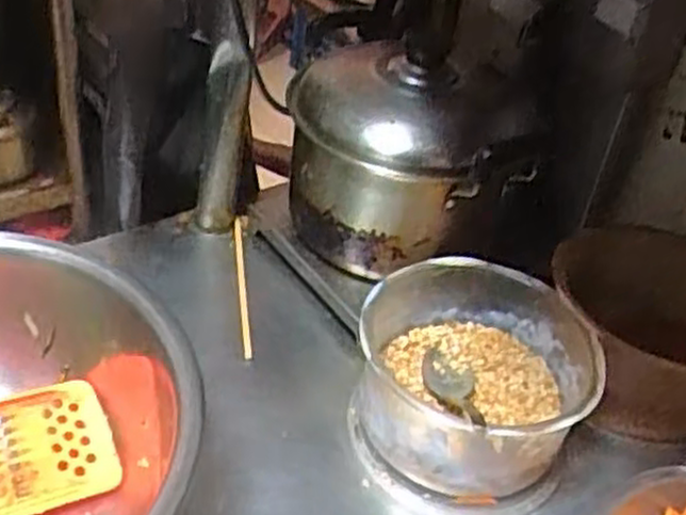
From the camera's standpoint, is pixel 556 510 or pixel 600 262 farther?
pixel 600 262

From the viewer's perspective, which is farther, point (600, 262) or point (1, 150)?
point (1, 150)

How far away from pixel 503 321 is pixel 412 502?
17.3 centimetres

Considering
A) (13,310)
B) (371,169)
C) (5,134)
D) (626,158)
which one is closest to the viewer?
(13,310)

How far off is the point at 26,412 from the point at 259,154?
489mm

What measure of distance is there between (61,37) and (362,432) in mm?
1223

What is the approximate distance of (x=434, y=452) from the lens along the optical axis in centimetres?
58.0

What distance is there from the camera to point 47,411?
58.1 cm

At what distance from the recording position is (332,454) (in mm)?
625

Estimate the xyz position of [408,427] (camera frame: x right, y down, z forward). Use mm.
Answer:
(46, 118, 586)

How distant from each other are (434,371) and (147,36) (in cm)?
41.1

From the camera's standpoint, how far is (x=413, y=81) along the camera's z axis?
70.0cm

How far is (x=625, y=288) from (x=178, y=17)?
498mm

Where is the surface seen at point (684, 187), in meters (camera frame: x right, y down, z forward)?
(0.306, -0.063, 0.761)

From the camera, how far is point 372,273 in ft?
2.414

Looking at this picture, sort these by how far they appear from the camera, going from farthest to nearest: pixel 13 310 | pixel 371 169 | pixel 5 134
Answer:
pixel 5 134 > pixel 371 169 > pixel 13 310

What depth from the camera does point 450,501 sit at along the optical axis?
1.995 feet

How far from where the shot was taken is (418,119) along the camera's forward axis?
688 millimetres

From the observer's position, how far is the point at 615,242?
2.603 ft

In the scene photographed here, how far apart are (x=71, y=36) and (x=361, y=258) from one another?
1.082 metres

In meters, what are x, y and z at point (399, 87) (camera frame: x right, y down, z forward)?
(0.047, -0.141, 0.702)

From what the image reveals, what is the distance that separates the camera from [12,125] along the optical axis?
177.1 centimetres

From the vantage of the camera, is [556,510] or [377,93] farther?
[377,93]
